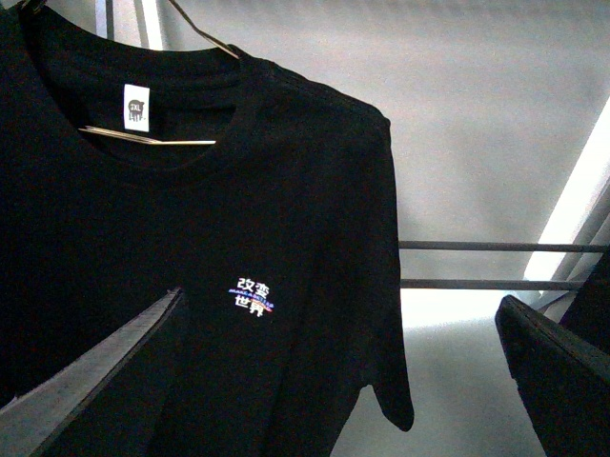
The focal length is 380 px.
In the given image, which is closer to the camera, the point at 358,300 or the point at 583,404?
the point at 583,404

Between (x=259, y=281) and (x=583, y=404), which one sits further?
(x=259, y=281)

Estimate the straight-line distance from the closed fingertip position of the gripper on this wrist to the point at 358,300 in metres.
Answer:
0.266

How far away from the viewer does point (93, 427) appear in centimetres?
6.4

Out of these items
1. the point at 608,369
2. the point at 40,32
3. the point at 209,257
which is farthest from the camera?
the point at 209,257

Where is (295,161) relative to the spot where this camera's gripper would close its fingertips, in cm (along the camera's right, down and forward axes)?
(-1.7, -7.4, 19.1)

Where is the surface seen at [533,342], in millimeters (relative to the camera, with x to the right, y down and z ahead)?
(53, 25, 87)

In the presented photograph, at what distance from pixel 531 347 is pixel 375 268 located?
250 millimetres

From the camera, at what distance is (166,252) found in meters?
0.342

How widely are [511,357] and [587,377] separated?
0.072 ft

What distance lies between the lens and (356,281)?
35.1 centimetres

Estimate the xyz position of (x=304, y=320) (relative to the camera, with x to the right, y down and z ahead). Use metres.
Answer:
(0.000, 0.089, 0.389)

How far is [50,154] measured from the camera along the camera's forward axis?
286 millimetres

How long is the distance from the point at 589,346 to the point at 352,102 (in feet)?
0.768

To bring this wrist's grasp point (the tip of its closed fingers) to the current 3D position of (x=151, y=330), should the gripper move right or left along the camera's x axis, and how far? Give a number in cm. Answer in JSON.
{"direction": "left", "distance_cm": 4.3}

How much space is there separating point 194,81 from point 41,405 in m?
0.252

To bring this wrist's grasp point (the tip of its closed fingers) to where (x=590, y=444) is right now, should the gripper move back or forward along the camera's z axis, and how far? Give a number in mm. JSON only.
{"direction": "back", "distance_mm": 28}

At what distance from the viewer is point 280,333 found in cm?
39.8

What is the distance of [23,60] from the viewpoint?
25.2 centimetres

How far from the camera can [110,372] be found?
69 mm

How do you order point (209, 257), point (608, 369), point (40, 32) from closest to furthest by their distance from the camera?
1. point (608, 369)
2. point (40, 32)
3. point (209, 257)

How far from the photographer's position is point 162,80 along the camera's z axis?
10.61 inches

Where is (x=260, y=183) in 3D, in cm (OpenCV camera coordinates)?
(-3.5, -4.0, 30.4)

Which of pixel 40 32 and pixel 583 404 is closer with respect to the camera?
pixel 583 404

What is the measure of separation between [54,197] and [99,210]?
3.5 cm

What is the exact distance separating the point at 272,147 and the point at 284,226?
74mm

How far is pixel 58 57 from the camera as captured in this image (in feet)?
0.855
